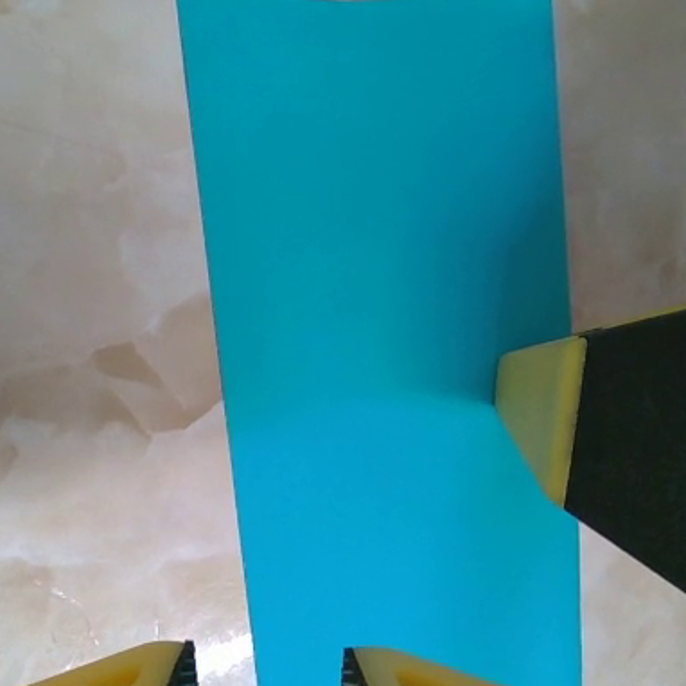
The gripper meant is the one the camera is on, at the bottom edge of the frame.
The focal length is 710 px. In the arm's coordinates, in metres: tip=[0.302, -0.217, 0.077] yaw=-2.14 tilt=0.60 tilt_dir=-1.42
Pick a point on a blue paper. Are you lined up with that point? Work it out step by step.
Blue paper: at (378, 135)
Spot straight below the gripper: (133, 561)
Offset right in the picture ≈ 0.059 m
Offset up in the picture ≈ 0.096 m
Picture right, in the arm's axes = (cos(yaw), sin(yaw)) = (cos(-2.14), sin(-2.14)) = (-0.539, -0.842)
Picture up, in the arm's axes = (-sin(yaw), cos(yaw)) = (0.842, -0.539)
Move = offset right * picture right + offset up * picture up = 0.059 * (-0.539, -0.842) + 0.096 * (0.842, -0.539) = (0.049, -0.101) m
Goal = tip + move = (0.302, -0.217) + (0.049, -0.101) = (0.351, -0.318) m
Length of the move = sqrt(0.049^2 + (-0.101)^2) = 0.112 m
Lined up (within 0.02 m)? 0.112 >= 0.02, so no
